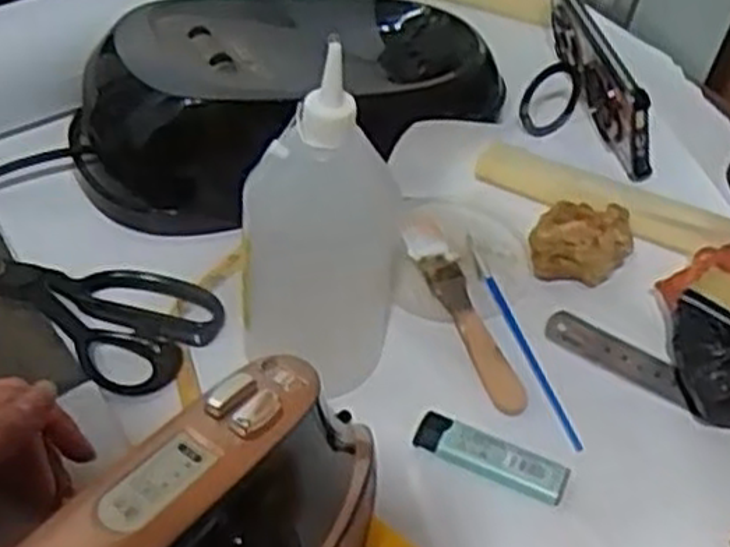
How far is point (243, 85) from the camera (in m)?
0.576
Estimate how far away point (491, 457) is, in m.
0.485
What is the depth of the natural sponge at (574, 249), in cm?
58.3
